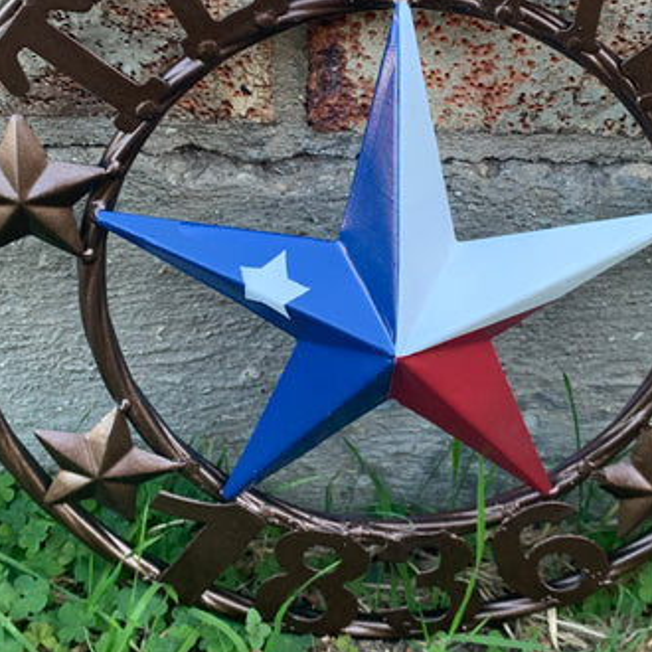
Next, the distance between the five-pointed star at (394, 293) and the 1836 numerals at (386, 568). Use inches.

5.4 in

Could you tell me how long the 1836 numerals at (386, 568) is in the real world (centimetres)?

14.1 cm

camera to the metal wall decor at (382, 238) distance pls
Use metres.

0.498 m

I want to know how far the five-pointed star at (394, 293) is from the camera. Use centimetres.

49.8 cm

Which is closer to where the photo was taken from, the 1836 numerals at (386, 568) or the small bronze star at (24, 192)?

the small bronze star

